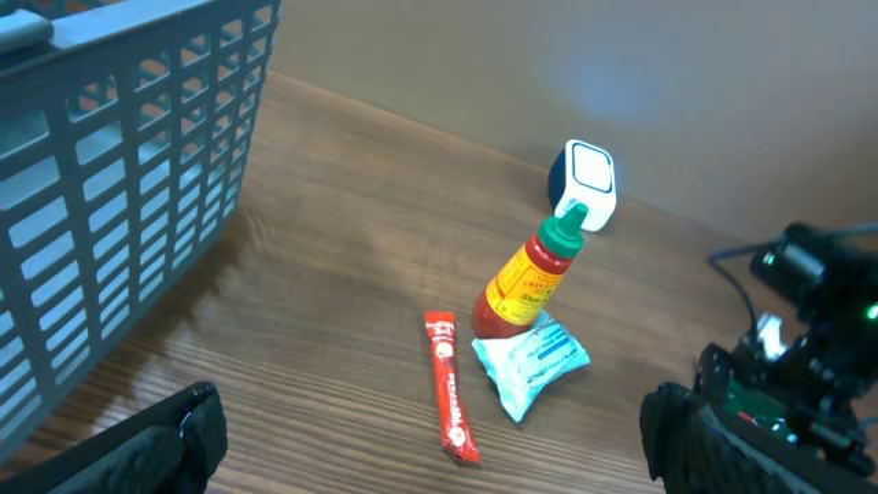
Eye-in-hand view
If the robot picked up the white barcode scanner, which way would it have to carry it in the image to reach the red sauce bottle, down or up?
Down

if the fingers only open to 10 cm, is the red sauce bottle narrow enough for them?
Yep

Tell me whether the white barcode scanner has to head closer to the camera or farther from the camera to reach the red sauce bottle.
Closer

